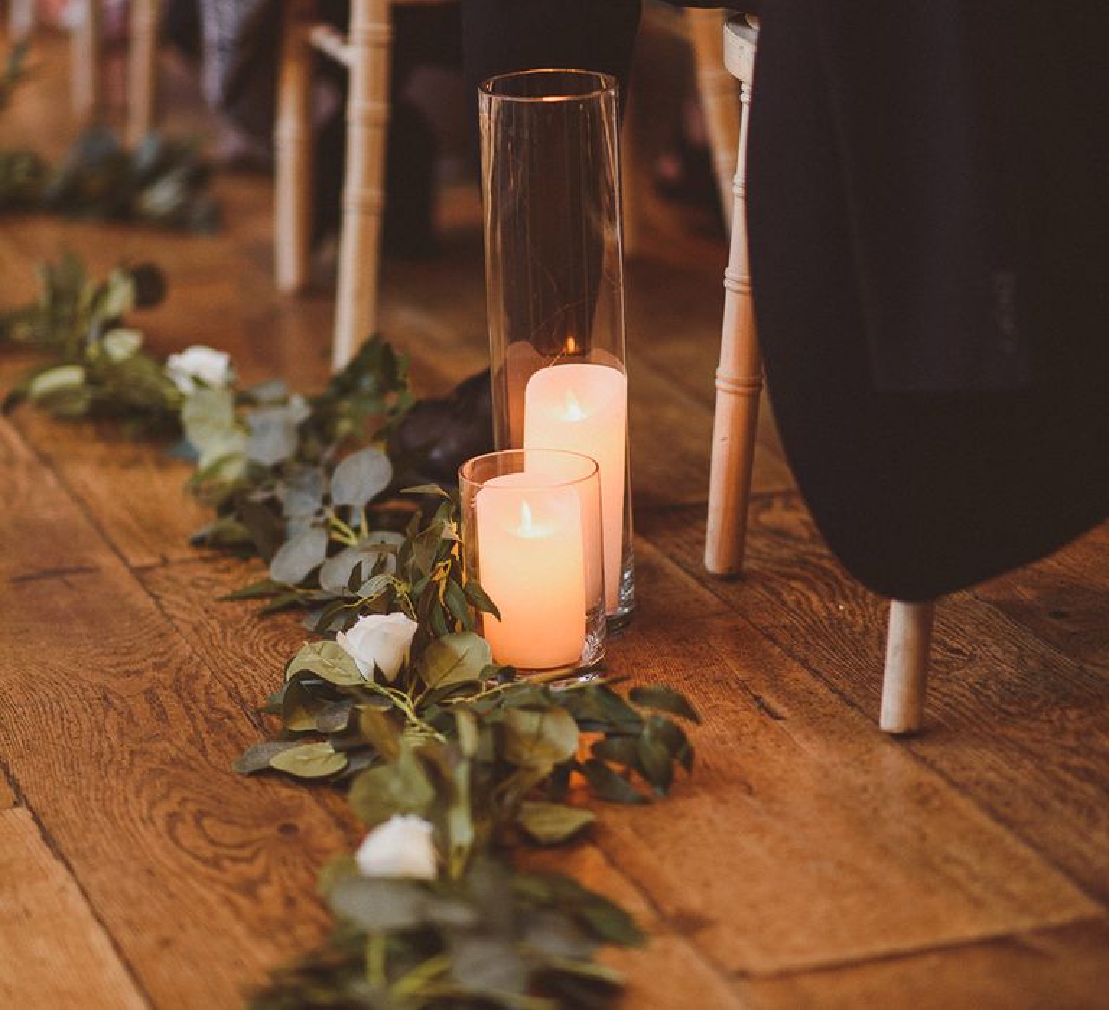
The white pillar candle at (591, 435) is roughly 0.07 meters across.
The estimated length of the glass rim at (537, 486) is 0.10 meters.
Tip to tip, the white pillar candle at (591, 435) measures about 0.18 meters.
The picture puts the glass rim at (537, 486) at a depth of 1.74 meters.
